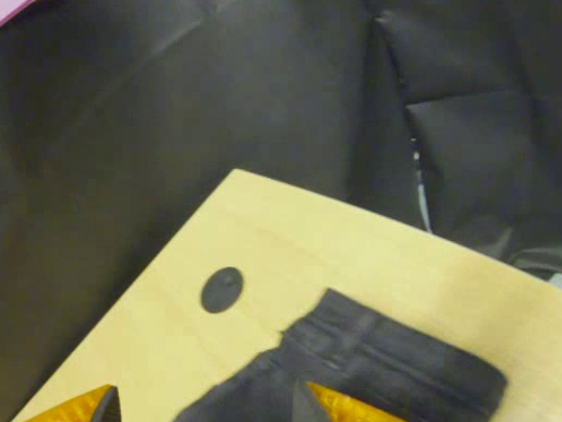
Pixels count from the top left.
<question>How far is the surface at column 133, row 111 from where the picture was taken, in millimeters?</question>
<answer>404</answer>
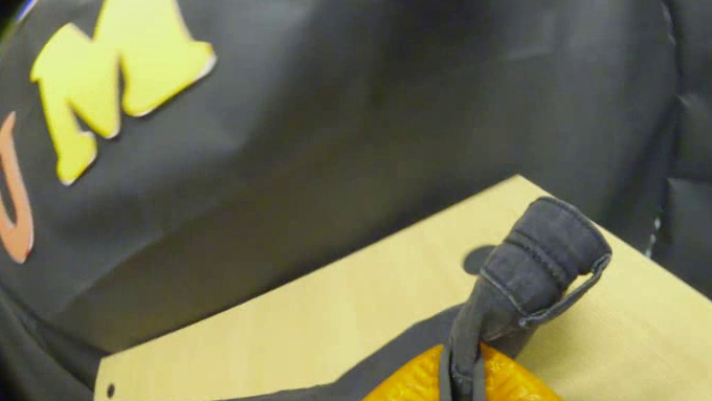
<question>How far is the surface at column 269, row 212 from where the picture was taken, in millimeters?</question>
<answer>505</answer>
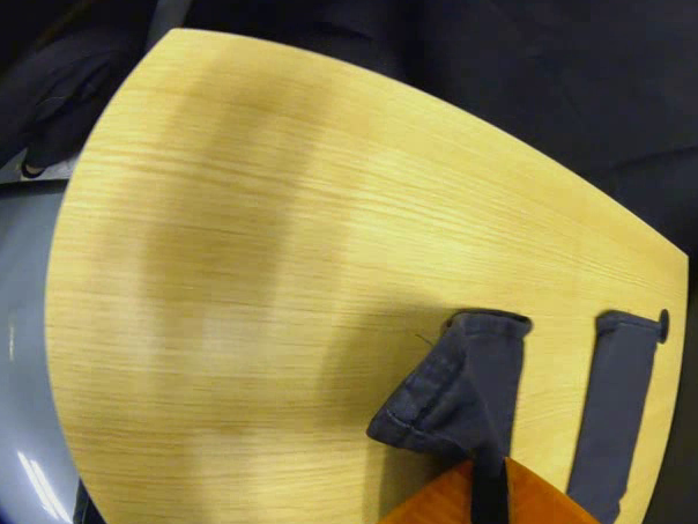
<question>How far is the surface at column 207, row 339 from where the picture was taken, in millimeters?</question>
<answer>167</answer>
